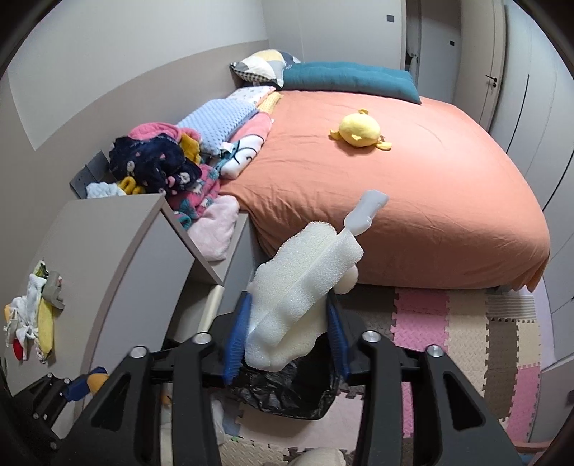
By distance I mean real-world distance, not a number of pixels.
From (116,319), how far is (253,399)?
512 mm

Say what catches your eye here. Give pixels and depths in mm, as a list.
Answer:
- orange-covered bed (394, 179): 717 mm
- white foam sponge brush (298, 287): 112 mm
- yellow plush duck (358, 132): 782 mm

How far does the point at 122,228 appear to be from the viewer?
292mm

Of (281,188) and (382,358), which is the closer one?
(382,358)

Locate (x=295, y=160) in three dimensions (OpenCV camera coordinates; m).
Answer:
(0.033, -0.314, 0.814)

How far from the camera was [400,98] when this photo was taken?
49.76 inches

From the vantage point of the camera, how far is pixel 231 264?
2.098ft

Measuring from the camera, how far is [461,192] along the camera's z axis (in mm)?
655

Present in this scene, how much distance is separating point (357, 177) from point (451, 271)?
0.569 metres

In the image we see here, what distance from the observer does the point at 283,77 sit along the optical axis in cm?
136.5

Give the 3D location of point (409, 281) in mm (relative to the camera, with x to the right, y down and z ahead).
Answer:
(536, 173, 843)

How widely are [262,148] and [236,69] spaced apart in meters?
0.993

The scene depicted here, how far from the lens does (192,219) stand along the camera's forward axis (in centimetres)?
63.7

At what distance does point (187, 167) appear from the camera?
1.910 ft

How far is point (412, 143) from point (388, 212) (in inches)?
19.67

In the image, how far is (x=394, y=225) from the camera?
65.6 cm

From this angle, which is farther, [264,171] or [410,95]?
[410,95]
